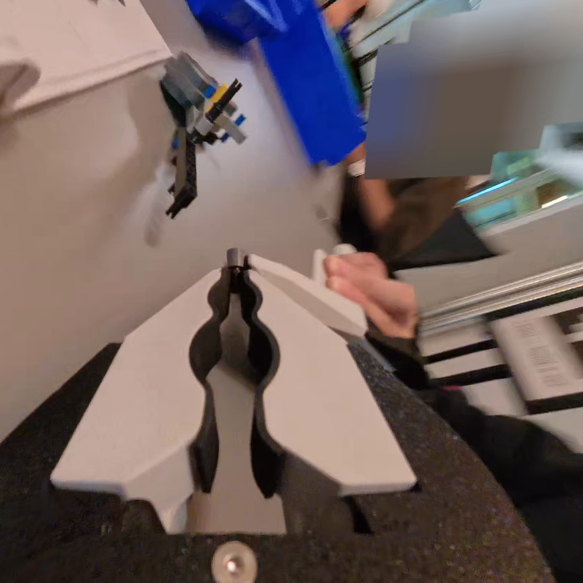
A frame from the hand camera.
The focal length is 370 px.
what depth is the spot at x=93, y=212 at
0.150 meters.
Please determine whether the spot at x=5, y=487 is closer to the camera than the spot at x=279, y=209. Answer yes or no.
Yes.
How far back from the lens is the spot at x=333, y=421?
0.076 meters.
The spot at x=215, y=142 is it farther from camera than the spot at x=56, y=360? Answer yes or no.
Yes.
How far from the camera would you say the spot at x=568, y=285 is?
3.996 meters.
Checking: how far is the spot at x=5, y=487 from the spot at x=56, y=360?
0.064 meters.
